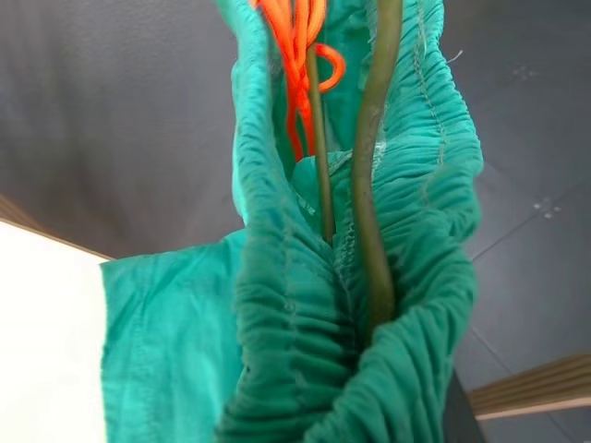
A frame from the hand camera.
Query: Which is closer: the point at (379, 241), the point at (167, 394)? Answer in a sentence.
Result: Looking at the point at (379, 241) and the point at (167, 394), the camera sits closer to the point at (379, 241).
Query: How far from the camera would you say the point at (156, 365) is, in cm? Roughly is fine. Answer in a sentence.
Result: The range from the camera to the point at (156, 365) is 12 centimeters.
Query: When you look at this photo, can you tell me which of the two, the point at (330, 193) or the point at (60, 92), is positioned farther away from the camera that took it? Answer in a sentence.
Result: Comparing the point at (60, 92) and the point at (330, 193), the more distant object is the point at (60, 92).
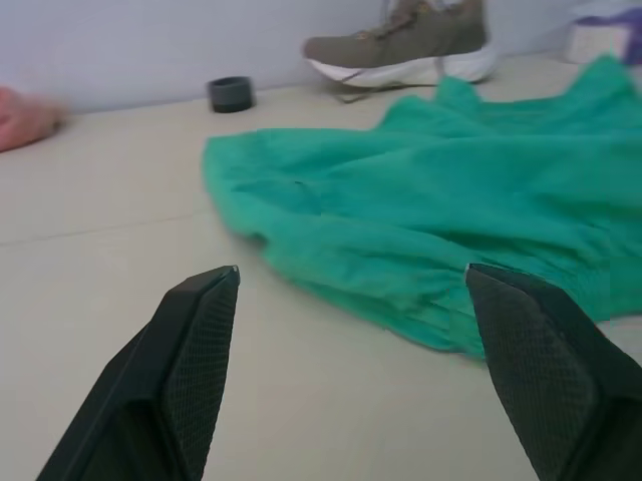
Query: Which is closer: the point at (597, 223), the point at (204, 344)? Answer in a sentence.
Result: Looking at the point at (597, 223) and the point at (204, 344), the camera sits closer to the point at (204, 344).
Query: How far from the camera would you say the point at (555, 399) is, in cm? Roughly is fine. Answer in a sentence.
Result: The range from the camera to the point at (555, 399) is 7 centimeters.
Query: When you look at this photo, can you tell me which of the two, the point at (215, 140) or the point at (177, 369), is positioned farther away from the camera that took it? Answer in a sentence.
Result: Comparing the point at (177, 369) and the point at (215, 140), the more distant object is the point at (215, 140).
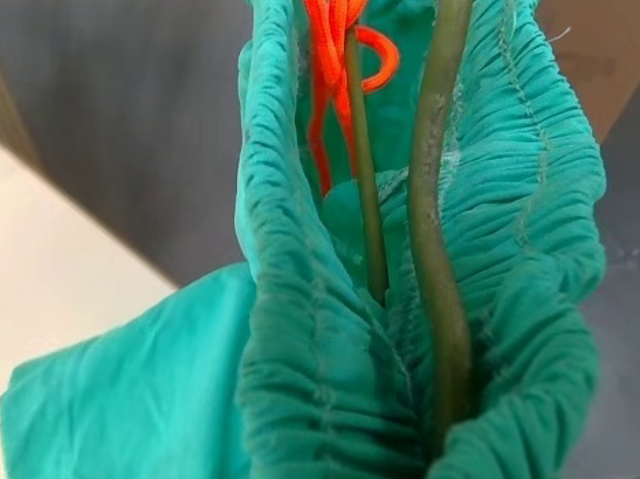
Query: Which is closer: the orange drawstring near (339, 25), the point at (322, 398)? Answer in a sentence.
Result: Looking at the orange drawstring near (339, 25) and the point at (322, 398), the camera sits closer to the point at (322, 398).
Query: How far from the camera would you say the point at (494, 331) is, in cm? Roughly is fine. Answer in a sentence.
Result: The range from the camera to the point at (494, 331) is 8 centimeters.
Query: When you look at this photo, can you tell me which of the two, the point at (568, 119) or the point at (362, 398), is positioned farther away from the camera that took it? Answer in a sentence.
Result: Comparing the point at (362, 398) and the point at (568, 119), the more distant object is the point at (568, 119).
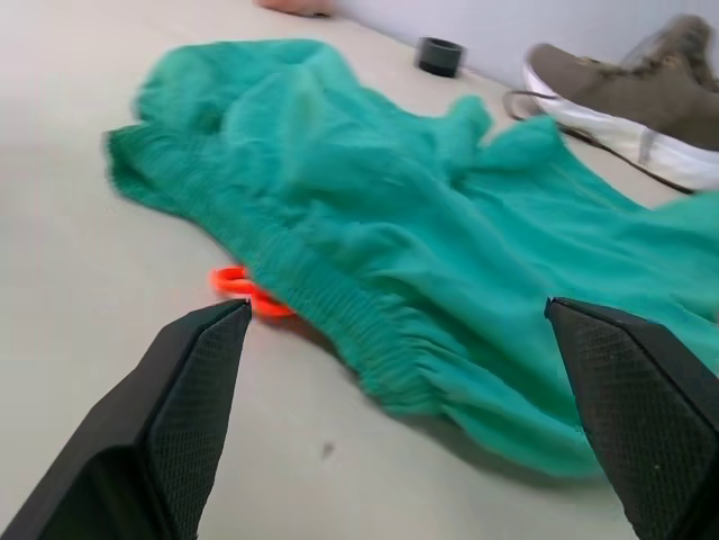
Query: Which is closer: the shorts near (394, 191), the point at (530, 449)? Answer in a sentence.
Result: Looking at the shorts near (394, 191) and the point at (530, 449), the camera sits closer to the point at (530, 449).
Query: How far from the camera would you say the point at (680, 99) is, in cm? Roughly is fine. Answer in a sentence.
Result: The range from the camera to the point at (680, 99) is 42 centimeters.
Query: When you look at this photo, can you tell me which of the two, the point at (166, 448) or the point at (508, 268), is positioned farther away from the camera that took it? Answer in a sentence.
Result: Comparing the point at (508, 268) and the point at (166, 448), the more distant object is the point at (508, 268).
